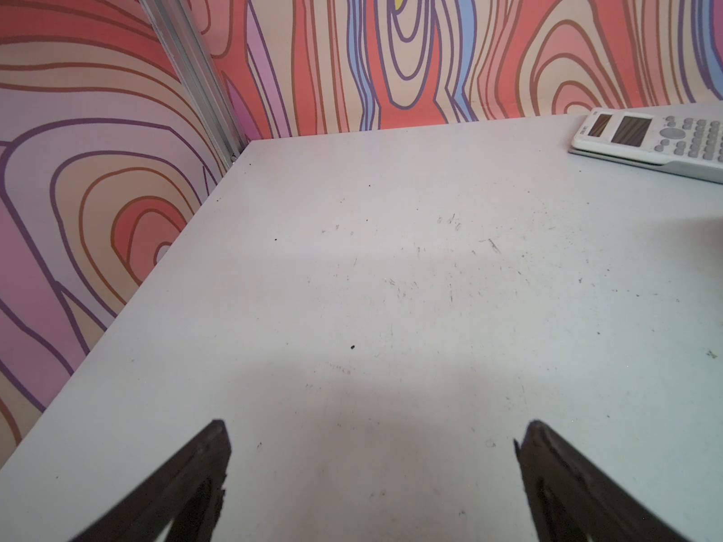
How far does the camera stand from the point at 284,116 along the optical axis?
0.45m

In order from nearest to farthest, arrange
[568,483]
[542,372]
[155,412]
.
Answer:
[568,483], [542,372], [155,412]

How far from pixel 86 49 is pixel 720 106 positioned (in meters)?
0.65

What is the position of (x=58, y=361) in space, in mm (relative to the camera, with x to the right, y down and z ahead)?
(-258, 72, 269)

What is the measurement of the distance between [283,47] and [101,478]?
438 mm

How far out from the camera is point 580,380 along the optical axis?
0.16 m

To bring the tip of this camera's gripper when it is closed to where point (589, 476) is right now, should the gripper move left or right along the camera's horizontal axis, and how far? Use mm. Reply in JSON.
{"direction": "right", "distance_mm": 47}

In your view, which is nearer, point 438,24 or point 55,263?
point 55,263

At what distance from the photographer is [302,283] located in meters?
0.25

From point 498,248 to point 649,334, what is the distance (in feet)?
0.34

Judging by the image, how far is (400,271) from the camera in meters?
0.24

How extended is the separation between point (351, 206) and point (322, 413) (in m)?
0.19

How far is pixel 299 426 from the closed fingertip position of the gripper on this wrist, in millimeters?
99

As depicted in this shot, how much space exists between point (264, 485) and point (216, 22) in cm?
47.8

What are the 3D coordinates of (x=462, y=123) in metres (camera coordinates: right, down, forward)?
(0.129, -0.175, 0.377)

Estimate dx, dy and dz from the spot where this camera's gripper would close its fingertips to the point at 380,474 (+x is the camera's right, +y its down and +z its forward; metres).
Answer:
(0.006, 0.048, 0.061)

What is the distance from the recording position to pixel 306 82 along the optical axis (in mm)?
413

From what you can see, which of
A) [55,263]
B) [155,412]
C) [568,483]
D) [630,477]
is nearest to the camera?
[568,483]

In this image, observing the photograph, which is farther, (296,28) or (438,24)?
(296,28)

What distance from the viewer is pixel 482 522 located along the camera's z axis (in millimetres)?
137

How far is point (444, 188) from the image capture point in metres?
0.30

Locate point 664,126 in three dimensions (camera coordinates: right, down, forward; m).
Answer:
(0.289, -0.129, 0.275)

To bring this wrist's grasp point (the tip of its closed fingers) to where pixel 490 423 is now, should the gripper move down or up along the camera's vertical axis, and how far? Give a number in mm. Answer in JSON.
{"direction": "down", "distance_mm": 27}

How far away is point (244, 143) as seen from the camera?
0.48m

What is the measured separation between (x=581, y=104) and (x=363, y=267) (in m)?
0.36

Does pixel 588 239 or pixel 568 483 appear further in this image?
pixel 588 239

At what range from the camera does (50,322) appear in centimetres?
26.4
